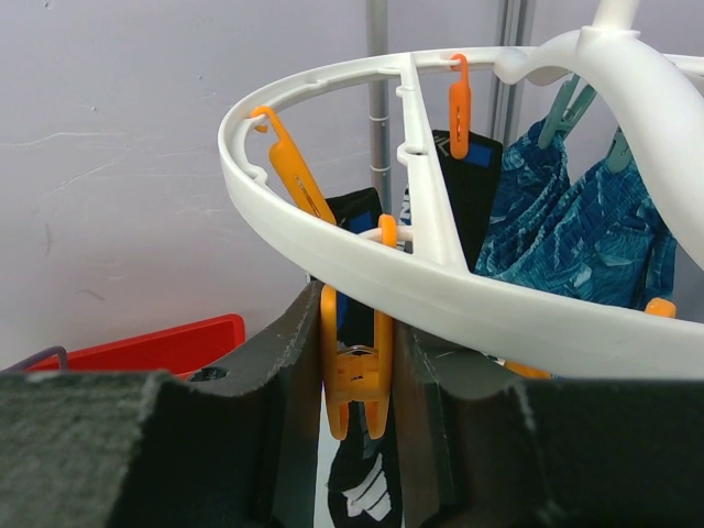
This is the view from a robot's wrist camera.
(1) How far away from the viewer does the spot at pixel (531, 318) sit?
Options: 5.0 centimetres | 8.8 centimetres
Solution: 8.8 centimetres
(2) In this picture, how far from the camera is the spot at pixel (614, 267)?
Options: 23.7 centimetres | 11.0 centimetres
Solution: 23.7 centimetres
(3) What is the distance between the camera and the spot at pixel (471, 512)?
Options: 8.4 centimetres | 4.9 centimetres
Solution: 4.9 centimetres
